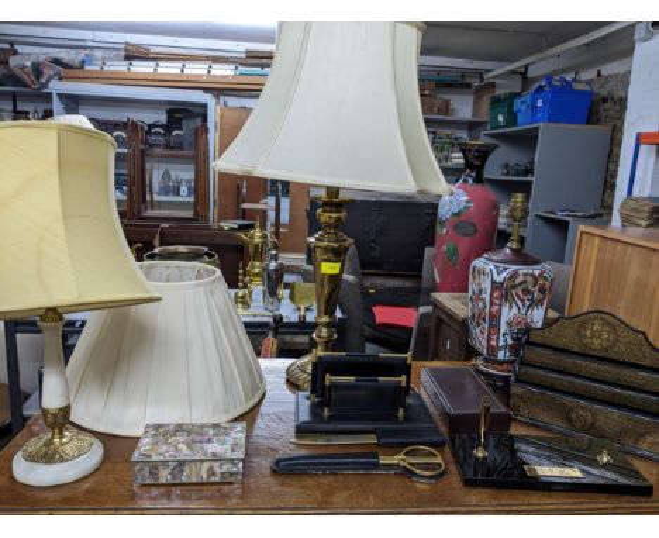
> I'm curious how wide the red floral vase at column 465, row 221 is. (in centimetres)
~18.3 cm.
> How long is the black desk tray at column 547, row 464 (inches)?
~10.8 in.
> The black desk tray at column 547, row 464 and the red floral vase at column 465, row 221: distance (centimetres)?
~127.8 cm.
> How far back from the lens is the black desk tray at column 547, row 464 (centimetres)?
~101.1 cm.
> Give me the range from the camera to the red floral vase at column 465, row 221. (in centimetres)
~221.6 cm.
